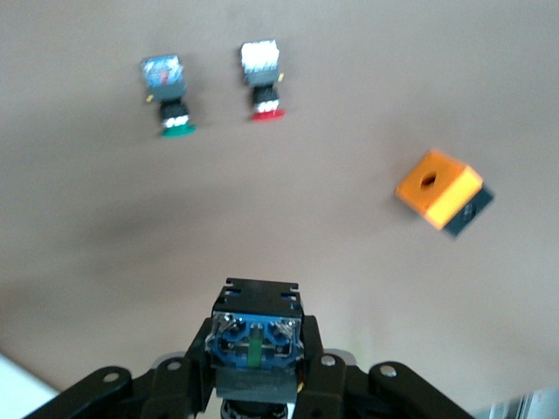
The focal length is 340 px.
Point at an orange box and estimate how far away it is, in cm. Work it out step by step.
Position in the image: (438, 187)
Endpoints: (415, 165), (473, 217)
Apparent size = √((473 − 415)² + (217 − 165)²) = 78 px
Actual size ≈ 9.7 cm
Distance from the camera = focal length × actual size ÷ apparent size = 340 × 9.7 ÷ 78 = 42.3 cm
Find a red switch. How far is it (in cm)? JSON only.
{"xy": [259, 78], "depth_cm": 34.6}
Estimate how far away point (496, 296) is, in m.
0.602
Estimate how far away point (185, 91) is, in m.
0.363
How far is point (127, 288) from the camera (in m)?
0.455
